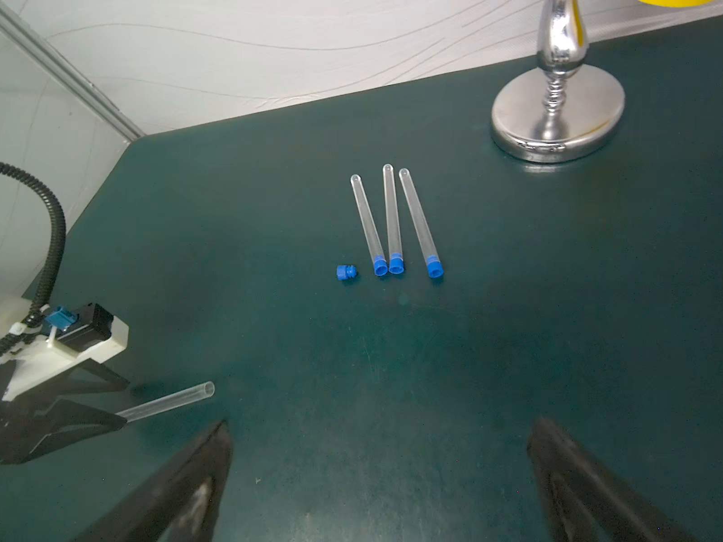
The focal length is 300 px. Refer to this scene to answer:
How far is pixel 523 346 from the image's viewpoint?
0.868ft

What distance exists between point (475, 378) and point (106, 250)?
653mm

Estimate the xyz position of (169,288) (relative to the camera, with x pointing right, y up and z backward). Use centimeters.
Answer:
(-28.3, -2.3, -46.8)

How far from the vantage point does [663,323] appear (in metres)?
0.235

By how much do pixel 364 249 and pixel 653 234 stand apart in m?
0.288

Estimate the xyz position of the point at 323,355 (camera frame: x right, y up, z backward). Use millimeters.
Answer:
(-39, -84, -330)

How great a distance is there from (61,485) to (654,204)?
69.6 cm

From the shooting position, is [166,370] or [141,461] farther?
[166,370]

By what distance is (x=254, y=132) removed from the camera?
1.969 feet

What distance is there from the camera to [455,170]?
15.14 inches

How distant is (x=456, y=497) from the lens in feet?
0.771

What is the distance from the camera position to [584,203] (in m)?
0.304

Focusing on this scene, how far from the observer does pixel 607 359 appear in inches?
9.37

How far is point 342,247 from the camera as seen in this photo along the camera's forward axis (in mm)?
390

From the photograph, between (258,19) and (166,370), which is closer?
(166,370)

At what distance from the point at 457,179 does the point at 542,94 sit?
0.147 meters

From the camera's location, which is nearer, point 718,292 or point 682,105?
point 718,292
